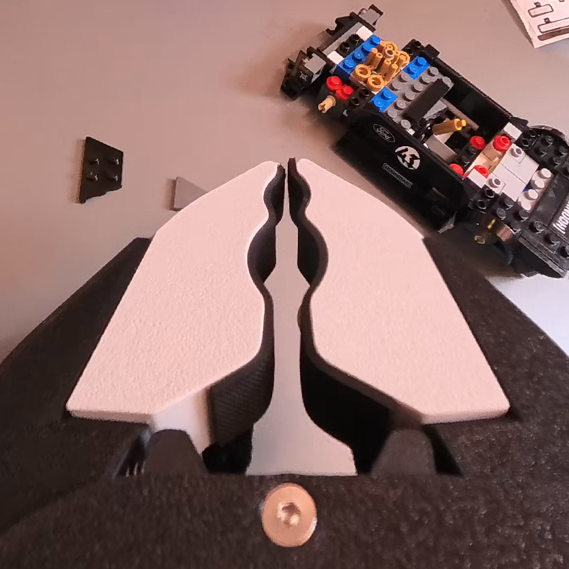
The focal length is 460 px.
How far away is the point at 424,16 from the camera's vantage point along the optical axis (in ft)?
0.841

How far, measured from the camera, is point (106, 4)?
0.697 ft

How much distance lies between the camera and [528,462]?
63mm

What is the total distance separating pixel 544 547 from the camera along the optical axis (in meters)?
0.053

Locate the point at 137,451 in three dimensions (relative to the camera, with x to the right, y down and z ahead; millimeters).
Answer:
(-19, 20, 66)

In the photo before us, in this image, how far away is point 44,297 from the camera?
17.6 centimetres

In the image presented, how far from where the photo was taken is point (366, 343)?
3.01 inches

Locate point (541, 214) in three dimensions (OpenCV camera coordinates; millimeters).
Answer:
(115, -34, 200)

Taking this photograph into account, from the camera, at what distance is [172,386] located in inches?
2.81

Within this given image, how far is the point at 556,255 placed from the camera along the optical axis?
0.195m

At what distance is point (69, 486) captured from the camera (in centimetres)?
6.2

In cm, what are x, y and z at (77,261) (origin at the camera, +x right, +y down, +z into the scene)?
(-8.0, -1.2, 18.1)
